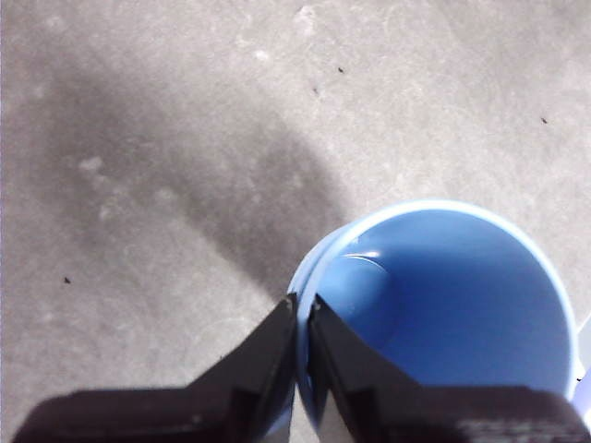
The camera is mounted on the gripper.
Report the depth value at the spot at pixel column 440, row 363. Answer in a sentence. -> The image puts the spot at pixel column 440, row 363 at a depth of 17.0cm.
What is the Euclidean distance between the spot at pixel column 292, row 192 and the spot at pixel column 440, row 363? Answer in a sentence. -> The direct distance between the spot at pixel column 292, row 192 and the spot at pixel column 440, row 363 works out to 14.4cm.
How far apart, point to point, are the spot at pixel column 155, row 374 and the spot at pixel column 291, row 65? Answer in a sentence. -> The actual distance between the spot at pixel column 155, row 374 and the spot at pixel column 291, row 65 is close to 21.4cm.
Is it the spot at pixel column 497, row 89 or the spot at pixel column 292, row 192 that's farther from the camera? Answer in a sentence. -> For the spot at pixel column 497, row 89 versus the spot at pixel column 292, row 192, the deeper object is the spot at pixel column 497, row 89.
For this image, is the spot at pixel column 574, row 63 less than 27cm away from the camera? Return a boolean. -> False
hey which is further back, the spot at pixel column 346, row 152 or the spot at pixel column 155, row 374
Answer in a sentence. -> Ranking the spot at pixel column 346, row 152 and the spot at pixel column 155, row 374 by depth, the farther comes out as the spot at pixel column 346, row 152.
